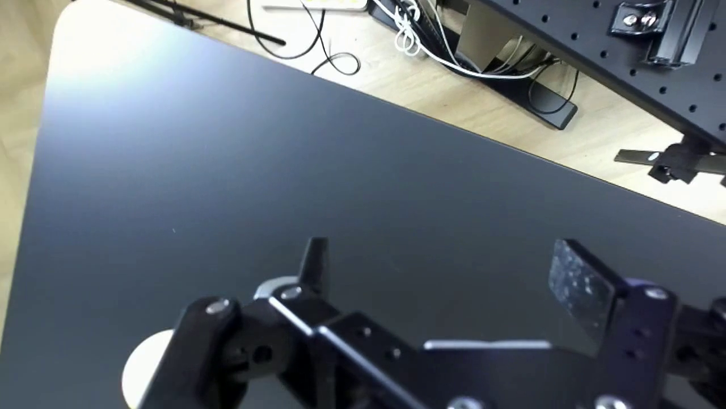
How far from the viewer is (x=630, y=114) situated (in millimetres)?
1044

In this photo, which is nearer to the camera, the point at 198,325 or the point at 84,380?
the point at 198,325

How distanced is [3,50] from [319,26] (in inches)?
40.73

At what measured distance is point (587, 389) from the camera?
7.3 cm

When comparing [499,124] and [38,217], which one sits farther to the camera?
[499,124]

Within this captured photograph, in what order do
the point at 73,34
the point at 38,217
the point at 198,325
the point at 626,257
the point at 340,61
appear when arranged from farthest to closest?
the point at 340,61
the point at 38,217
the point at 73,34
the point at 626,257
the point at 198,325

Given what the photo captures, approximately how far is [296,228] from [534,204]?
0.837ft

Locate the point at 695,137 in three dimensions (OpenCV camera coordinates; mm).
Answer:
(307, -65, 388)

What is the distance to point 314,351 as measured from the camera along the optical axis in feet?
0.318

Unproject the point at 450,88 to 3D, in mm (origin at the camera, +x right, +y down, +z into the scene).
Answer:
(225, -312, 1097)

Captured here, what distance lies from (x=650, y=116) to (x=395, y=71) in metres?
0.652

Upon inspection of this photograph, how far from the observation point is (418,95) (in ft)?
3.656

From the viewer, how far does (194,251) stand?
19.48 inches

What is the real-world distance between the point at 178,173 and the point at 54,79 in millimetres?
180

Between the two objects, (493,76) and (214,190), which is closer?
(214,190)

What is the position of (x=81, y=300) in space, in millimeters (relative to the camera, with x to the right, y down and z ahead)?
(-364, 121, 534)

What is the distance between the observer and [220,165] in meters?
0.468

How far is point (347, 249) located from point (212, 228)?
16.0cm

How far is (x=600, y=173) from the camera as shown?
1.078 m

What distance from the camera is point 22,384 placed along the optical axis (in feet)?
1.893

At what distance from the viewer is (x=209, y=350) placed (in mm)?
91

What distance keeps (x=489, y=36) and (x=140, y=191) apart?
2.249 ft

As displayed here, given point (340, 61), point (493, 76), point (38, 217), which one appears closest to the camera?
point (38, 217)
